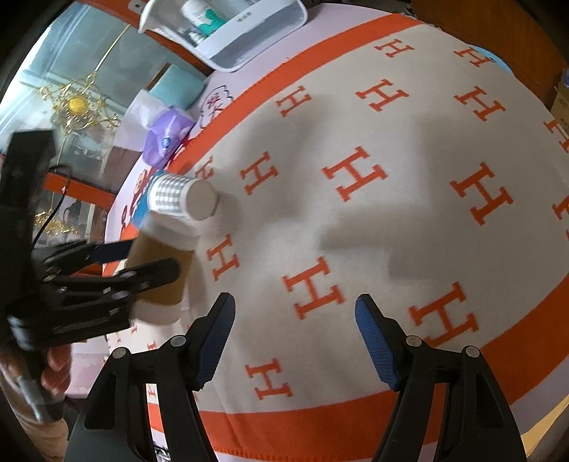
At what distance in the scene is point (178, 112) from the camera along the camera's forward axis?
13.96 inches

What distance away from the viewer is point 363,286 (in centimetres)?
17.0

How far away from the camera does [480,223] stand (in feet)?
0.420

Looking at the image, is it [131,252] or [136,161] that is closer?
[131,252]

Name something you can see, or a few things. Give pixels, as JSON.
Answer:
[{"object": "white tray", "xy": [227, 32]}]

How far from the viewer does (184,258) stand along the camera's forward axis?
0.164 m

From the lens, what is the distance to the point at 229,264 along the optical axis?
248 millimetres

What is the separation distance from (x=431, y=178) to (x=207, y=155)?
1.073 ft

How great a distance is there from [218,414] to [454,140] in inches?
16.59

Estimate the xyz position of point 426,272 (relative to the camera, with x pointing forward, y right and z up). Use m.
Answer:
(0.147, 0.103, -0.022)

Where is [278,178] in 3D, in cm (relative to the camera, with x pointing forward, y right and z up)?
(23.6, -1.8, 7.3)

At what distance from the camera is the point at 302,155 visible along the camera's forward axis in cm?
22.6

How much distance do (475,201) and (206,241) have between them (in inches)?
12.11

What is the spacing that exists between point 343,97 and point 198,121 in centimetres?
33.0

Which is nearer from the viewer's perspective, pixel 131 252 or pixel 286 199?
pixel 131 252

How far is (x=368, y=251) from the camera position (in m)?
0.174

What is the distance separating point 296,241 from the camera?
0.209 meters
